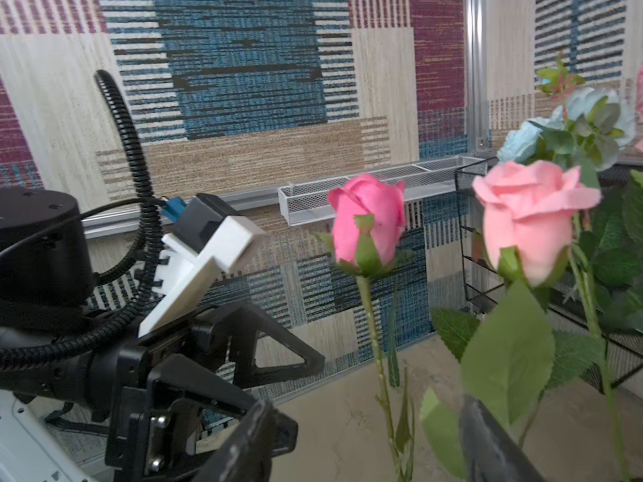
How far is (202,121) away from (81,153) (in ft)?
0.604

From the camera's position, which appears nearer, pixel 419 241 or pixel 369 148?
pixel 369 148

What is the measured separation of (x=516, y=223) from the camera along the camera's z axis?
0.141m

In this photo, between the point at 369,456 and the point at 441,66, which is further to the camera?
the point at 441,66

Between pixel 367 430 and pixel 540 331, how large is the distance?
0.518 m

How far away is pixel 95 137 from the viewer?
569 millimetres

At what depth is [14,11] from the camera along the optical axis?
0.508 meters

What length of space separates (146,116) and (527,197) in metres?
0.605

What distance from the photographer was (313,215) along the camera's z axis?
60.4 centimetres

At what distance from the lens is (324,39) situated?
24.21 inches

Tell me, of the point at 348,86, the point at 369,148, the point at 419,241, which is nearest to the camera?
the point at 348,86

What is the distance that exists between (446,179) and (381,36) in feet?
0.993

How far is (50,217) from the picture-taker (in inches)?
8.12

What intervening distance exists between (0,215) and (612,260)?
42.1cm

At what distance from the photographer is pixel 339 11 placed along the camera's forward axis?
1.998 feet

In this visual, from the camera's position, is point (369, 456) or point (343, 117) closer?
point (369, 456)

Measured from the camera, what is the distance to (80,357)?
22.2 cm

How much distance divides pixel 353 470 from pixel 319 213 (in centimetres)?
40.3

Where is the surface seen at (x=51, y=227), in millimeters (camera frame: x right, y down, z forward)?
(-147, -7, 204)

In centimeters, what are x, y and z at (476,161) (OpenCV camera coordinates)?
(35.0, -16.8, 69.0)

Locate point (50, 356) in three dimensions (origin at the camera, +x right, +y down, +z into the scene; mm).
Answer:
(-151, 61, 210)

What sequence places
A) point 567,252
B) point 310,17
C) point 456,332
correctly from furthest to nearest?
point 310,17, point 456,332, point 567,252

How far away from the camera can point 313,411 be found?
0.653 m
